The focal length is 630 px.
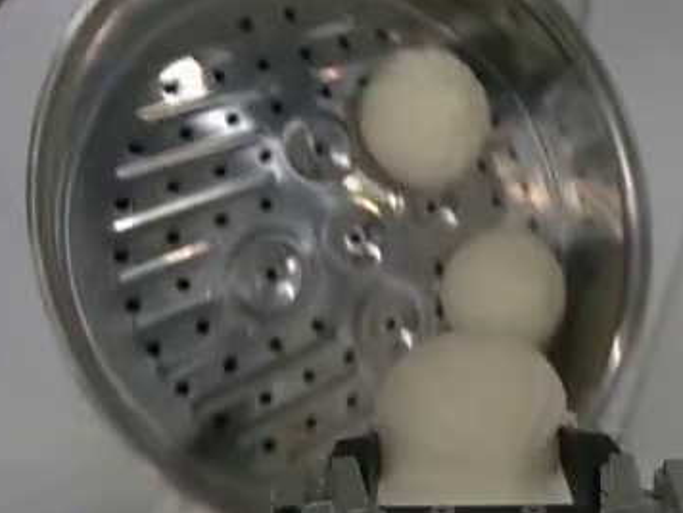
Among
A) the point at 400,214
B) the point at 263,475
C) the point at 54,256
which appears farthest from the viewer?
the point at 400,214

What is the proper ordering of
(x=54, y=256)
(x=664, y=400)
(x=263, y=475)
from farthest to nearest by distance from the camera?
(x=664, y=400) → (x=263, y=475) → (x=54, y=256)

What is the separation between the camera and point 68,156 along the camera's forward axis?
297mm

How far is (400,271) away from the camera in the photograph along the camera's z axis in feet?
1.20

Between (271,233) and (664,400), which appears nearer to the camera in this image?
(271,233)

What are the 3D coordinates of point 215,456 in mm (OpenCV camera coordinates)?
(-61, 99, 321)

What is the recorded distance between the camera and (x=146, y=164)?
0.33 metres

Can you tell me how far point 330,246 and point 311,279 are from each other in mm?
21

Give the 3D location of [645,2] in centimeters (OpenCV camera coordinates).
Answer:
(31.5, -26.4, 63.2)

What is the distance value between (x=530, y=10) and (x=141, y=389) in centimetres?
27.5

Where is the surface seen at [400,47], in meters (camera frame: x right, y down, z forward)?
(0.036, -0.123, 0.382)

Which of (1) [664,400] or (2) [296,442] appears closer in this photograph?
(2) [296,442]

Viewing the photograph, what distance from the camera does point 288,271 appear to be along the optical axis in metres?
0.35

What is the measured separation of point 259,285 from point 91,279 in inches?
3.08

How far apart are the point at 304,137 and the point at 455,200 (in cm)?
9.6

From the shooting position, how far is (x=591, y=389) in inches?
12.37

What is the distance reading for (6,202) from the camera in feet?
1.49

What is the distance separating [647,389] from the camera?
572mm

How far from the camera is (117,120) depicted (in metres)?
0.33

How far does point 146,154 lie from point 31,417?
8.38 inches

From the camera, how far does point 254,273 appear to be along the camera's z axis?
0.34 meters

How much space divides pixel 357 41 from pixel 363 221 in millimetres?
104
